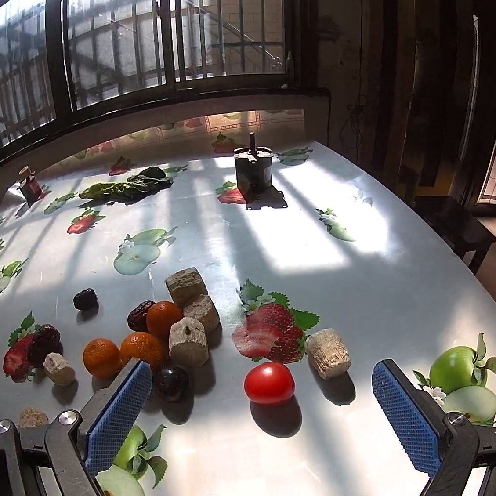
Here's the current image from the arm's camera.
<question>In a left-right mirrored copy of this photo, which side shows the beige chunk seen at x=325, y=348, left or right?</question>
<answer>Left.</answer>
<question>Which side of the image is free of the beige chunk seen at x=325, y=348, right or left?</question>
<answer>Left.</answer>
